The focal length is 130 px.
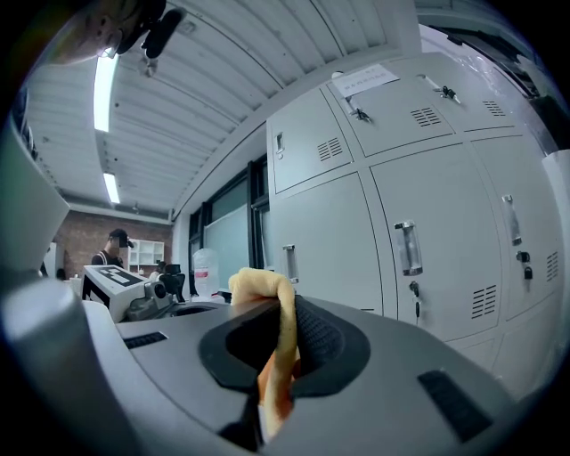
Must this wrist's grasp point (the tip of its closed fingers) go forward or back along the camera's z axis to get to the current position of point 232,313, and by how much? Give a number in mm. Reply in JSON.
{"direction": "back", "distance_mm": 39}

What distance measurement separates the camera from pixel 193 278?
123.45 inches

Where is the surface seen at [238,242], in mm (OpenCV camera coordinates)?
(-718, 203, 1911)

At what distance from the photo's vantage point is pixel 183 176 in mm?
2263

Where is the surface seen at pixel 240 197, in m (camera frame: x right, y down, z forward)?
(-0.780, -0.522, 2.136)

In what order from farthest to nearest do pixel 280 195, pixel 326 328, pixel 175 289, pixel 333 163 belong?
pixel 175 289, pixel 280 195, pixel 333 163, pixel 326 328

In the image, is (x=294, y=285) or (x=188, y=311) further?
(x=294, y=285)

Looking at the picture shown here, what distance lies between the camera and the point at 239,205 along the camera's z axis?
2.14m

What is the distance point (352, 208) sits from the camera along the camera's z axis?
0.30 metres

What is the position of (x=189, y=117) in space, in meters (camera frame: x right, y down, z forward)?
(-1.216, -1.388, 1.166)

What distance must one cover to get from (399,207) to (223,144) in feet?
7.40

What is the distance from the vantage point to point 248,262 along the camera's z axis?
1.72 metres

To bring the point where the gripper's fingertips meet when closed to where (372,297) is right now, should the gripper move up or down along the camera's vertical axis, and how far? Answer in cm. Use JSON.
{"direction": "down", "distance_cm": 9.5}

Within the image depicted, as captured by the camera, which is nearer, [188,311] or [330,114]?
[188,311]

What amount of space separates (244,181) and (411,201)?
2.26 m

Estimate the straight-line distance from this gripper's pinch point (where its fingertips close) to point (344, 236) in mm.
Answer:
245

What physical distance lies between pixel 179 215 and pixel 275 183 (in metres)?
4.22

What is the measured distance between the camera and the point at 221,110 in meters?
1.23

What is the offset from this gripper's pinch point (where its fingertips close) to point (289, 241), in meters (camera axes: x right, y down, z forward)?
(0.015, -0.015, 0.287)

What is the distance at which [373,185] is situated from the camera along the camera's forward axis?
0.28 m

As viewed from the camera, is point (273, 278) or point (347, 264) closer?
point (273, 278)

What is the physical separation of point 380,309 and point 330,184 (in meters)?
0.32

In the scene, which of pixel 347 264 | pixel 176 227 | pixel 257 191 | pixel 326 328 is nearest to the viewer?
pixel 326 328

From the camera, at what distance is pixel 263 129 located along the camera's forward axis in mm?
1335

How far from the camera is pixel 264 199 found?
4.990ft

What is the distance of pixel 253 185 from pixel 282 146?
1.41m

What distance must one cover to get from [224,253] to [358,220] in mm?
2240
